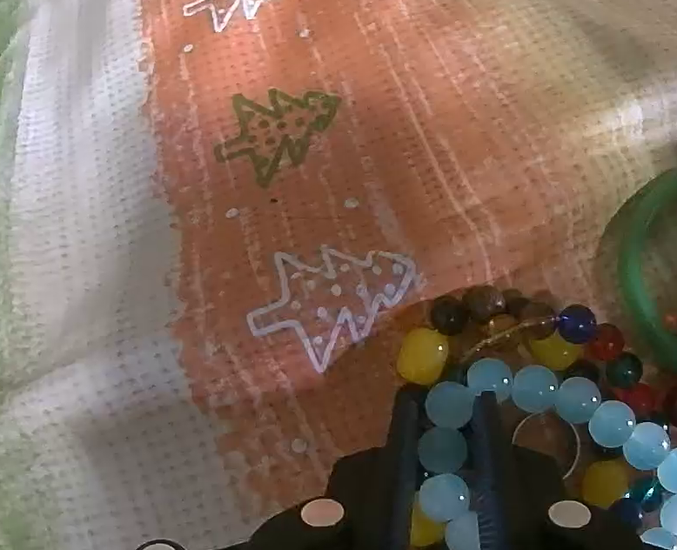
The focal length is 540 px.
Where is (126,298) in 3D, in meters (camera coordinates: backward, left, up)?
(-0.148, 0.062, -0.006)

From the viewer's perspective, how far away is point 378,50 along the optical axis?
0.535 feet

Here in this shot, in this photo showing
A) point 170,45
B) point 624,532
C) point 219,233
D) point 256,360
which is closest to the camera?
point 624,532

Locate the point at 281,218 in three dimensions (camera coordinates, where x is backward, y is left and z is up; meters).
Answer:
(-0.149, 0.016, 0.016)

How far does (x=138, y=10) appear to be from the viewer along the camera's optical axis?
0.628 ft

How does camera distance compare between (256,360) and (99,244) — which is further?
(99,244)

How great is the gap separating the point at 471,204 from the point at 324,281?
0.042 metres

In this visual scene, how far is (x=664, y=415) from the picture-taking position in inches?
4.54

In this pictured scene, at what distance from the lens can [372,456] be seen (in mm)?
94

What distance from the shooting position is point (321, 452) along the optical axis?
129 mm

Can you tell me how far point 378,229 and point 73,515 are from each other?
121 mm

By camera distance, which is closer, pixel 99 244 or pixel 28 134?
pixel 99 244

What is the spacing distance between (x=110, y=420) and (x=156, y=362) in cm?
2.3

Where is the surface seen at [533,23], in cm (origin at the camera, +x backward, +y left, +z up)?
(-15.2, -6.0, 8.3)

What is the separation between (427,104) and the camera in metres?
0.152

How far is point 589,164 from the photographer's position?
0.131 m

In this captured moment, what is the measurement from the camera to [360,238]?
0.138 m

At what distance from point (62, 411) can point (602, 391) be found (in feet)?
0.479

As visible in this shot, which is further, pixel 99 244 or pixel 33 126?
pixel 33 126

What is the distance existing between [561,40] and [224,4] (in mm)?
124

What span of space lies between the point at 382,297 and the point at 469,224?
1.13 inches

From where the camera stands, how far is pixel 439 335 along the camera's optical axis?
0.427 ft

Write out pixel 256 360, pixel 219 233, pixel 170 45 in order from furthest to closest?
pixel 170 45
pixel 219 233
pixel 256 360
